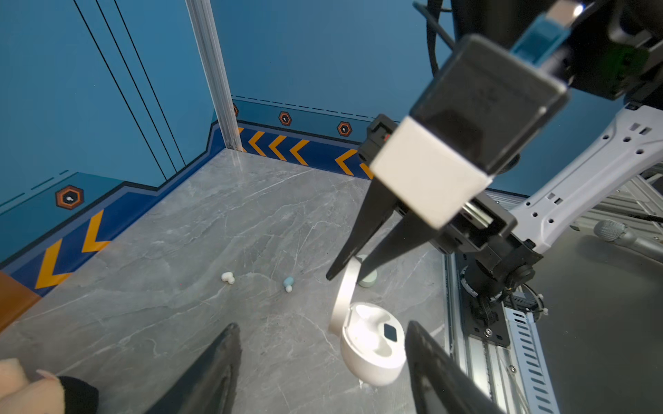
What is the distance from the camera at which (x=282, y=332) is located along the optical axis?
392mm

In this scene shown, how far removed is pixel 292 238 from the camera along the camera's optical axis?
21.08 inches

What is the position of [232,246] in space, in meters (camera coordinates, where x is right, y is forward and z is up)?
(-0.202, 0.516, -0.091)

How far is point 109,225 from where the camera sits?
21.20 inches

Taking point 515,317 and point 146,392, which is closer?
point 146,392

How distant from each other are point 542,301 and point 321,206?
48.1 centimetres

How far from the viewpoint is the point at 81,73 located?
43.6 cm

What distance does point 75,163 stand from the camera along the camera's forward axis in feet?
1.491

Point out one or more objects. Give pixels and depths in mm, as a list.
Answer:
- case [373, 344]: 139 mm

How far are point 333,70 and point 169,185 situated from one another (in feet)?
1.784

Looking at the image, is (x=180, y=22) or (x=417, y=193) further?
(x=180, y=22)

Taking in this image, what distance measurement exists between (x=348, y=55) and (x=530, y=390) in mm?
691

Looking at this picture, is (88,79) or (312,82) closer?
(88,79)

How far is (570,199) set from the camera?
0.309 metres

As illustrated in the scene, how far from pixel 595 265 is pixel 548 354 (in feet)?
0.876

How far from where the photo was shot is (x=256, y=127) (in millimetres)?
801

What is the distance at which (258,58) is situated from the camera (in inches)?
25.85

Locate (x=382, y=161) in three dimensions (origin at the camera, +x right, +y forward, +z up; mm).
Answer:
(19, 76, 12)
